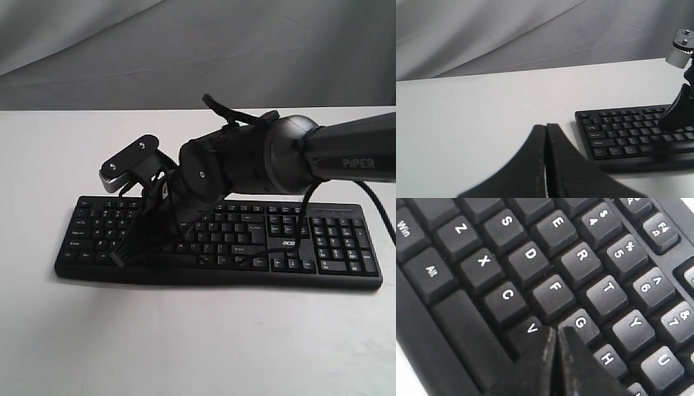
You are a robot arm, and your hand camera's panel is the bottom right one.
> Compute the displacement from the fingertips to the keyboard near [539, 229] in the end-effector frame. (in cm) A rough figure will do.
It needs 1 centimetre left, 4 centimetres up and 5 centimetres forward.
